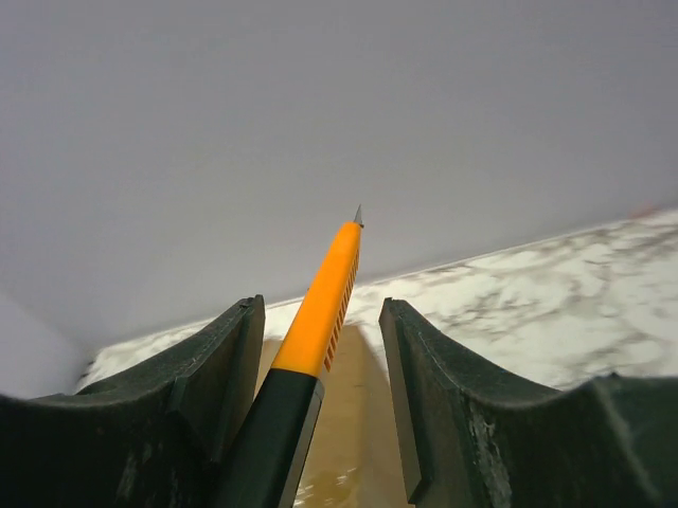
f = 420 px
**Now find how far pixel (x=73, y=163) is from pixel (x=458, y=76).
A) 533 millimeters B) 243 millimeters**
A) 533 millimeters

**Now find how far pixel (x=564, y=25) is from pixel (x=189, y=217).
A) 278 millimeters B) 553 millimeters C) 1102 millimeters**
B) 553 millimeters

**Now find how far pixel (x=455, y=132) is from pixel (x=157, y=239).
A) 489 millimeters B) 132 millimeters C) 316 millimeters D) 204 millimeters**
A) 489 millimeters

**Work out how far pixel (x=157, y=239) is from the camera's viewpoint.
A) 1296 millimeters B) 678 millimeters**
B) 678 millimeters

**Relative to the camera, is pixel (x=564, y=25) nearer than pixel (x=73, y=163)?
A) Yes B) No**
A) Yes

